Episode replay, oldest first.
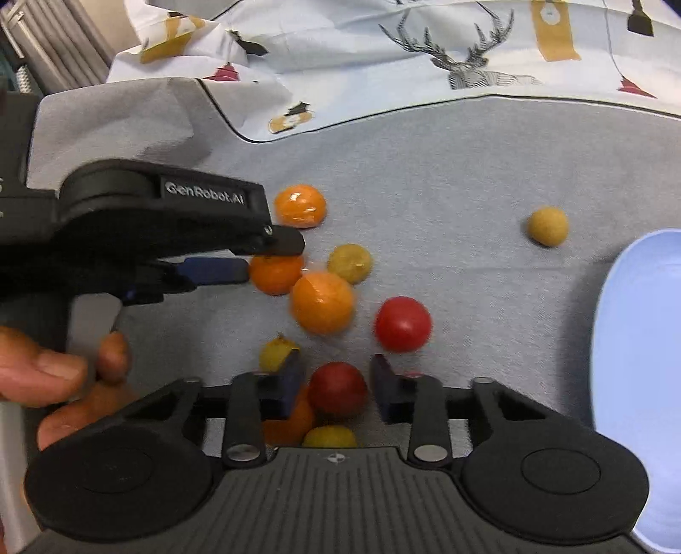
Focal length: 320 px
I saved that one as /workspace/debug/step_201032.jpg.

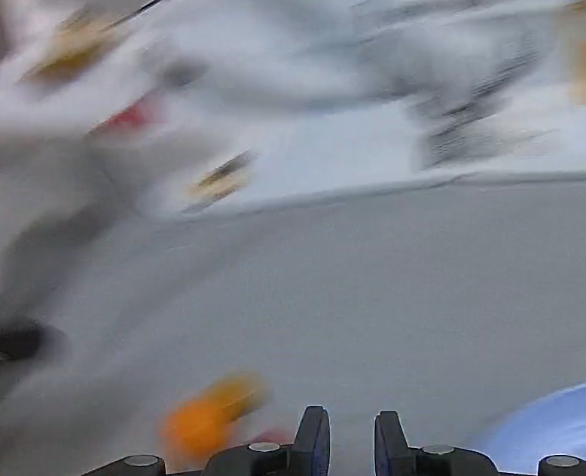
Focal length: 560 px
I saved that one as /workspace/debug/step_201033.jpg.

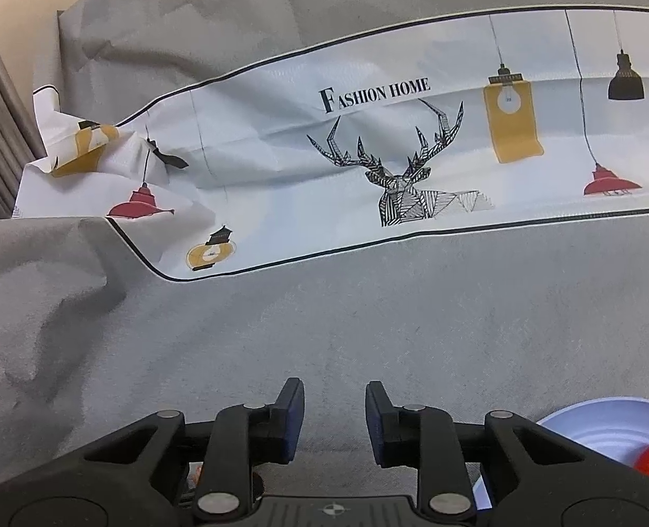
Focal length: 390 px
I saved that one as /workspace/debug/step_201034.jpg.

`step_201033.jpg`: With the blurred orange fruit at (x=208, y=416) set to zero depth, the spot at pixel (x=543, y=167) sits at 4 inches.
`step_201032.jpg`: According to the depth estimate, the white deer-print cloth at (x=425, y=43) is 13 inches from the camera.
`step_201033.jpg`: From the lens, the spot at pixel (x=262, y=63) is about 23 inches away.
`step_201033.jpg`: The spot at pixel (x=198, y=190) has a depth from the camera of 22 inches.
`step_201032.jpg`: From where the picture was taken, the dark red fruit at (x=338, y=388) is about 5 inches away.
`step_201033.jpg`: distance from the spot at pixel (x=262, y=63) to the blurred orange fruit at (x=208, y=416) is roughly 15 inches
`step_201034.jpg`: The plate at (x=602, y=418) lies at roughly 7 inches from the camera.
